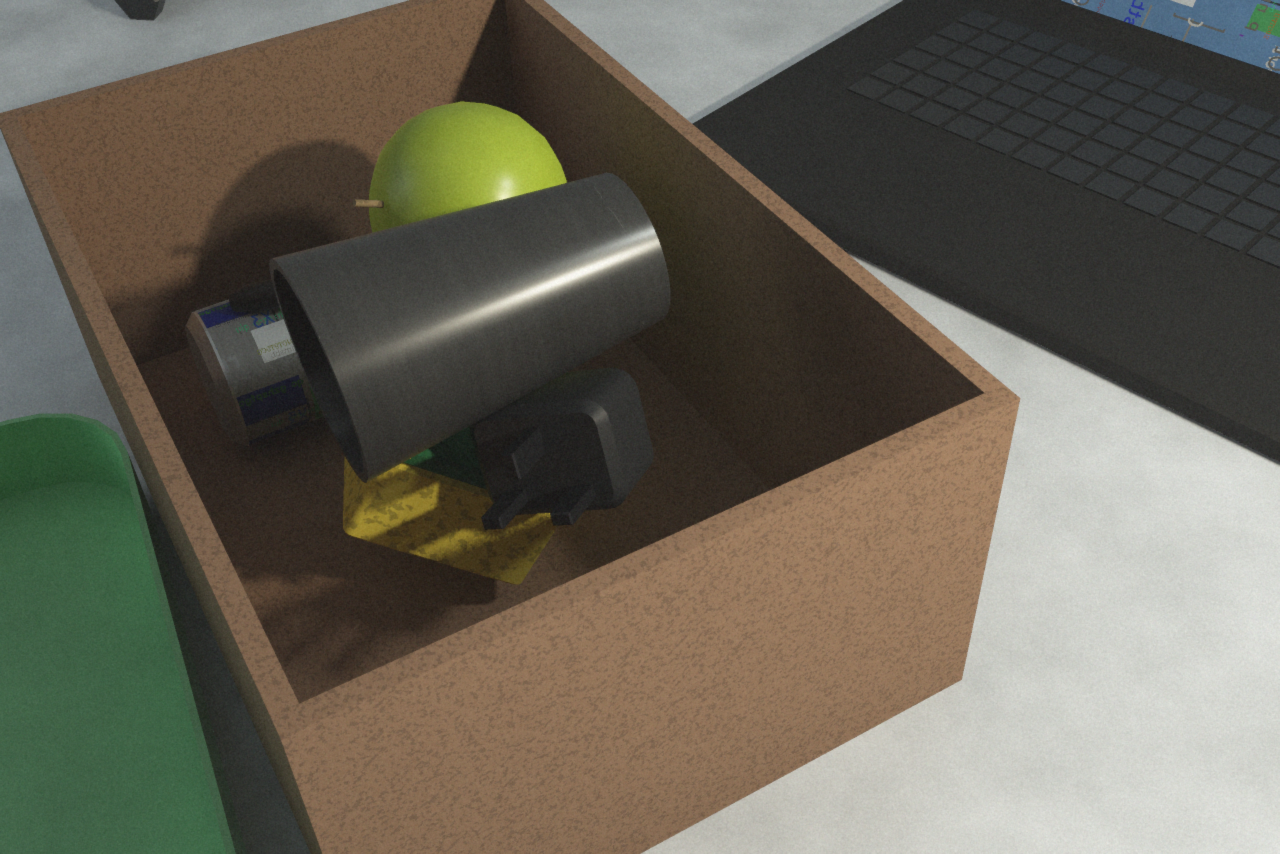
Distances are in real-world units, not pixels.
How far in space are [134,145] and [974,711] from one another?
0.356 m

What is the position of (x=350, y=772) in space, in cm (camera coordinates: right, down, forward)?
(-6.4, 7.7, 30.7)

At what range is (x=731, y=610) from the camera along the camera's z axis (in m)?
0.347

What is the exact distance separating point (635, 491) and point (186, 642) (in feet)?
0.530

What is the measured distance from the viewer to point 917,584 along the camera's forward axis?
387 mm

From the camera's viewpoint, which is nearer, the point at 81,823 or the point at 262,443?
the point at 81,823

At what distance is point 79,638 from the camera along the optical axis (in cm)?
45.9

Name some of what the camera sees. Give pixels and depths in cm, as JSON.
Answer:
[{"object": "cup", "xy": [466, 311], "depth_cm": 36.3}]

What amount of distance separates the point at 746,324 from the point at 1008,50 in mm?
327

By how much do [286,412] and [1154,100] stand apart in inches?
17.28

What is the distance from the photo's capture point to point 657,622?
1.093 ft

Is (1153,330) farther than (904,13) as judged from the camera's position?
No

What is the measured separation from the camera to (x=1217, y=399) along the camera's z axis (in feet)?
1.682

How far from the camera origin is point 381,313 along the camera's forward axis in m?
0.355

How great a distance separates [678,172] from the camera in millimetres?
469

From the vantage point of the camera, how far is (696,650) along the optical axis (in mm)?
349

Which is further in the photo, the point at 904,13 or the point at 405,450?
the point at 904,13

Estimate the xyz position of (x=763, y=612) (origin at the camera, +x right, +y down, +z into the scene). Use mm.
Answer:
(32, 48, 355)
